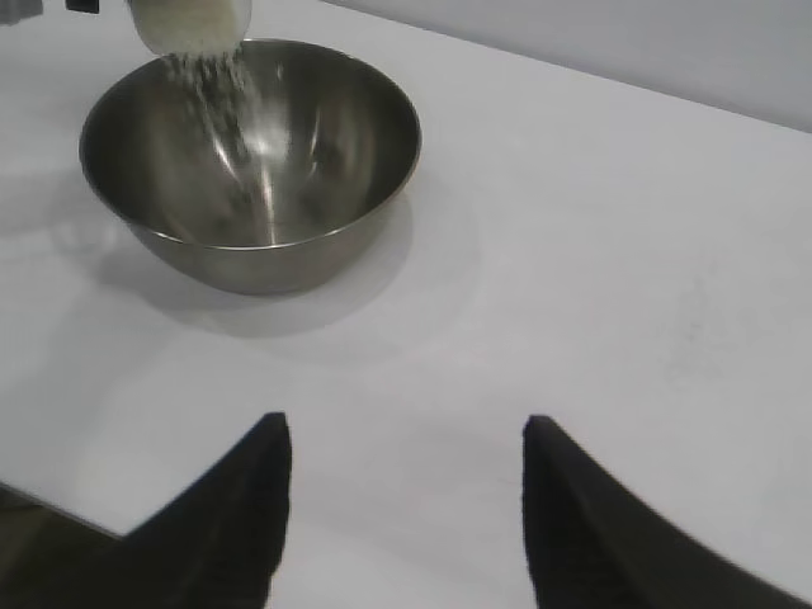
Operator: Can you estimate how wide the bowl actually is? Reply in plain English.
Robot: The bowl: about 20.6 cm.
